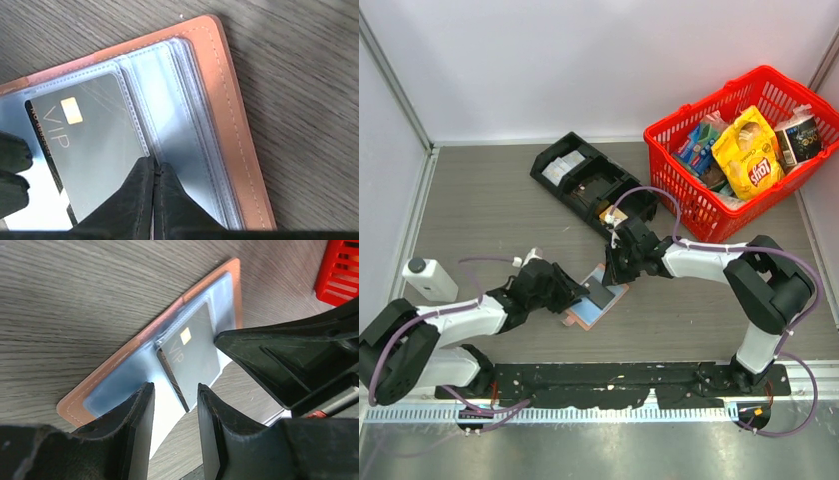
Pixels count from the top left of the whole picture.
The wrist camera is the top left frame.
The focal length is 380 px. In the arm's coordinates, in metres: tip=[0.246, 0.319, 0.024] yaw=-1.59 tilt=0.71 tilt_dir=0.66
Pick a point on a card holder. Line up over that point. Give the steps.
Card holder: pixel (197, 133)
Going straight down, the gripper lands at: (166, 158)
Offset right in the image ≈ 0.018 m
Offset up in the image ≈ 0.018 m
Image right, in the arm's axes = (cos(yaw), sin(yaw)) = (cos(-1.59), sin(-1.59)) = (-0.019, -1.000)
Image up, in the arm's axes = (-sin(yaw), cos(yaw)) = (1.000, -0.019)
Move = offset right × image right + offset up × image up = 0.018 × (-0.019, -1.000) + 0.018 × (1.000, -0.019) = (0.018, -0.018) m
Goal = tip + move = (0.246, 0.319) + (0.018, -0.018) = (0.264, 0.301) m
Distance to move = √(0.018² + (-0.018)²) = 0.025 m
Already lined up (within 0.02 m)? 0.025 ≥ 0.02, so no
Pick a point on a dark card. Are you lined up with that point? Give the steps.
Dark card: pixel (92, 143)
Going straight down, the gripper lands at: (166, 158)
Offset right in the image ≈ -0.030 m
Offset up in the image ≈ 0.004 m
Image right, in the arm's axes = (cos(yaw), sin(yaw)) = (cos(-1.59), sin(-1.59)) = (-0.019, -1.000)
Image up, in the arm's axes = (-sin(yaw), cos(yaw)) = (1.000, -0.019)
Move = offset right × image right + offset up × image up = -0.030 × (-0.019, -1.000) + 0.004 × (1.000, -0.019) = (0.005, 0.030) m
Goal = tip + move = (0.246, 0.319) + (0.005, 0.030) = (0.251, 0.349) m
Distance to move = √(0.005² + 0.030²) = 0.030 m
Lined up (within 0.02 m)? 0.030 ≥ 0.02, so no
